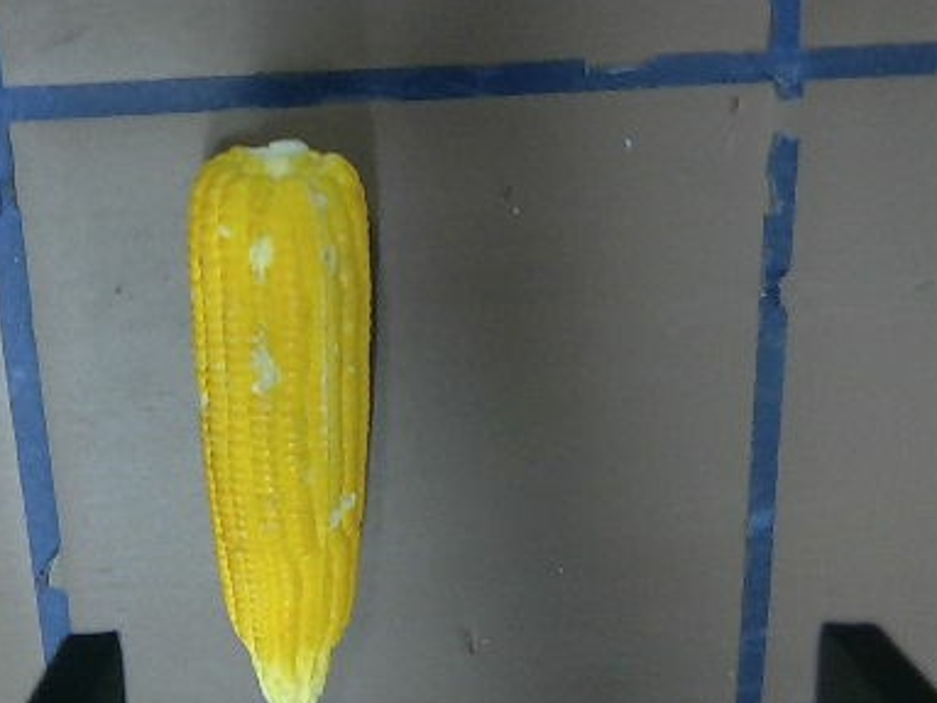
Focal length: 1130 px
1. From the wrist camera, does the corn at (282, 417) show up left or right of the gripper?
Left for the corn at (282, 417).
2. In the direction the gripper is pointing, how far off is the corn at (282, 417)?
0.158 m along the approach axis.
